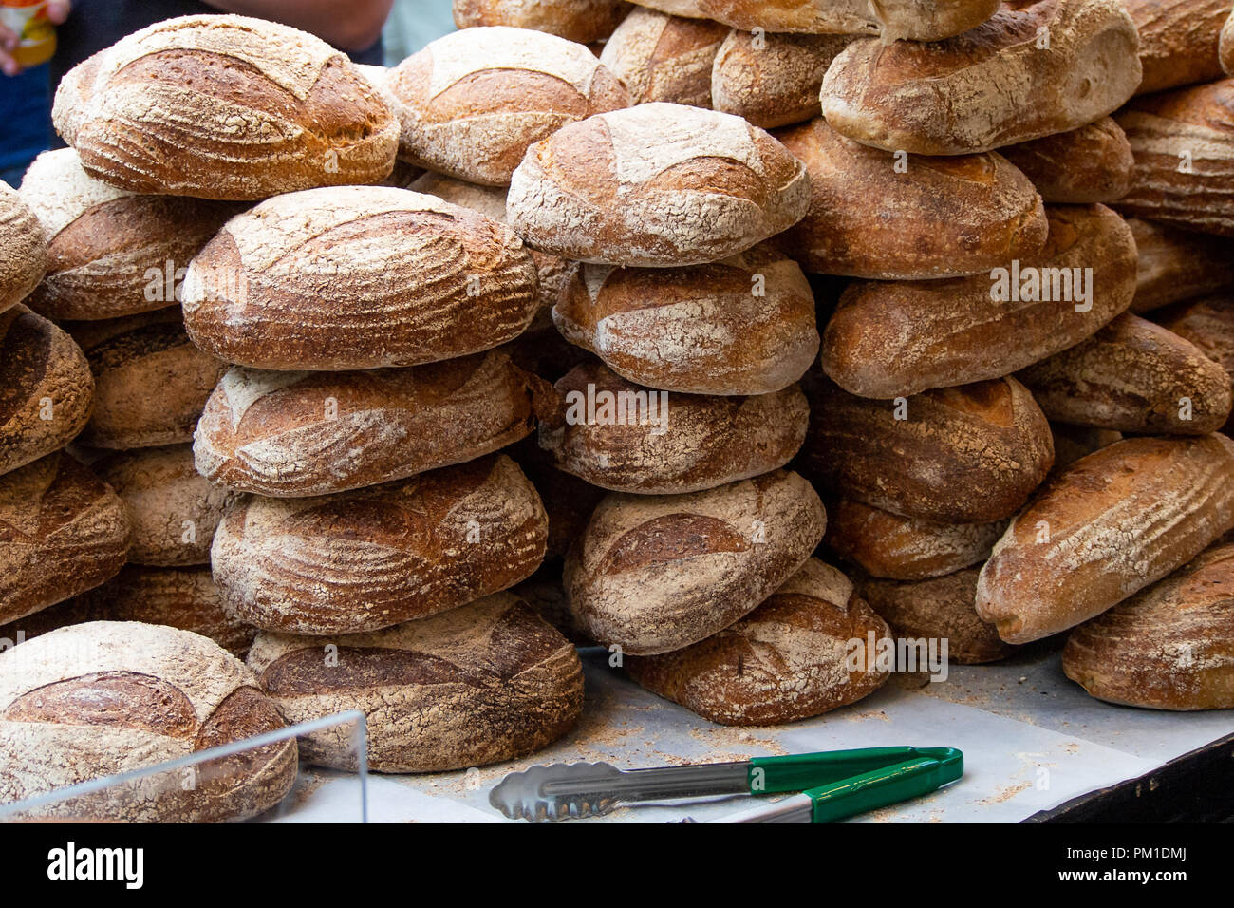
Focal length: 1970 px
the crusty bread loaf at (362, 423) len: 0.24 metres.
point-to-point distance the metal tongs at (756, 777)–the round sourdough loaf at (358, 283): 0.41 metres.
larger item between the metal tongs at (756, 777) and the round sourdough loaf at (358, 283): The metal tongs.
